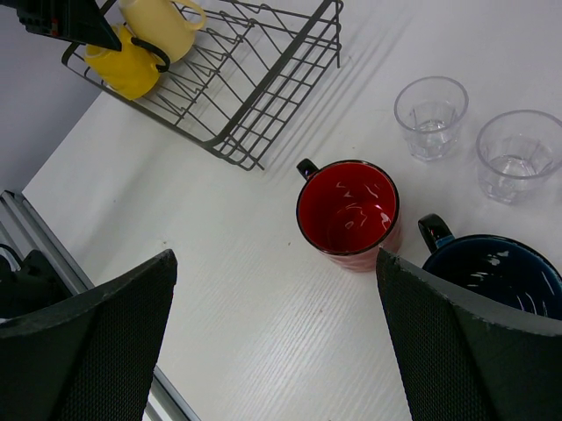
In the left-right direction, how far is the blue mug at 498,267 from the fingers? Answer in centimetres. 16.9 cm to the right
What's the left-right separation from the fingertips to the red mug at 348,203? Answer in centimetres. 7.4 cm to the right
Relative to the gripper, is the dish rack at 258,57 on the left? yep
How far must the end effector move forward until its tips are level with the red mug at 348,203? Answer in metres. 0.157 m
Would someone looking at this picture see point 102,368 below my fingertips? yep
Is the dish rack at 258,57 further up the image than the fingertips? yep
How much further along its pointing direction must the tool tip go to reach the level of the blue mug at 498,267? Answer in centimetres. 5.3 cm
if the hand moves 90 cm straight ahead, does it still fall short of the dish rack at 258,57 nope
